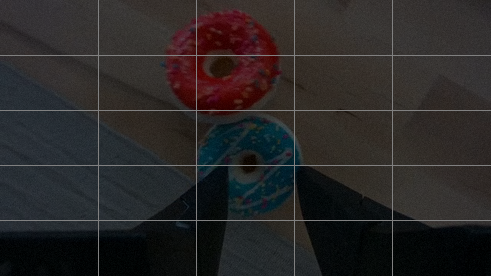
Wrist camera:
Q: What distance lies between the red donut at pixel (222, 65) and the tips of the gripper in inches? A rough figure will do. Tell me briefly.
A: The separation between the fingertips and the red donut at pixel (222, 65) measures 2 in.
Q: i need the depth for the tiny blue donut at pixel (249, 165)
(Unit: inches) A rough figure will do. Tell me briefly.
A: Along the camera's viewing axis, the tiny blue donut at pixel (249, 165) is 5 in out.
